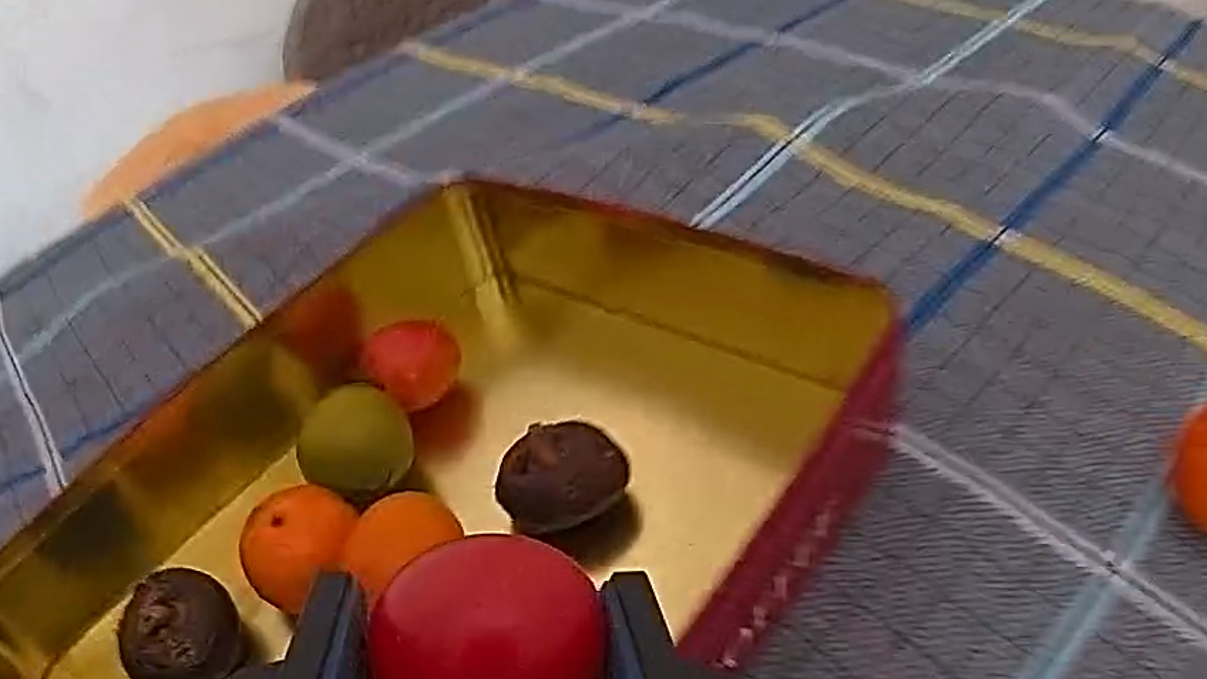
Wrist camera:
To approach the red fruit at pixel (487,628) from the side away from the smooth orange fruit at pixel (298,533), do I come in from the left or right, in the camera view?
Right.
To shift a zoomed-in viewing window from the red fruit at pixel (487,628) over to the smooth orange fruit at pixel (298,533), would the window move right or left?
Left.
